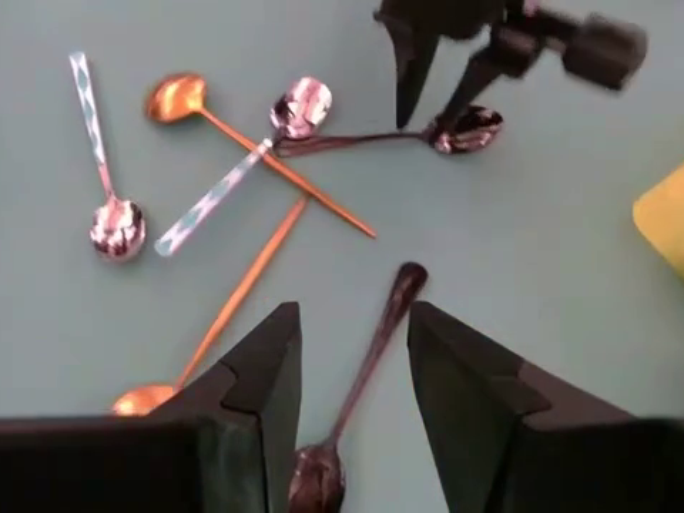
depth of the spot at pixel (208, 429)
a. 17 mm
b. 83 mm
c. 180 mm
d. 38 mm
d.
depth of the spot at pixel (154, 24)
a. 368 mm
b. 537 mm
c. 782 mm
a.
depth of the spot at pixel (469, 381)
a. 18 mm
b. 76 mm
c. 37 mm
b.
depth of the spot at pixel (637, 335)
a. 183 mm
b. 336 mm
b.
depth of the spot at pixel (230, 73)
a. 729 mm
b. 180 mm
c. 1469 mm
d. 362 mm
d.
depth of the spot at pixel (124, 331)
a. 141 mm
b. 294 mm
b.
